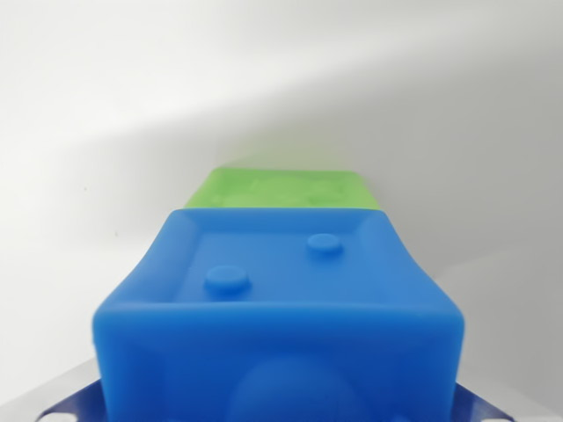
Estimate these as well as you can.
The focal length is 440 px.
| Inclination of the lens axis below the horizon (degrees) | 73 |
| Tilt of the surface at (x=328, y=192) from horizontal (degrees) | 86 |
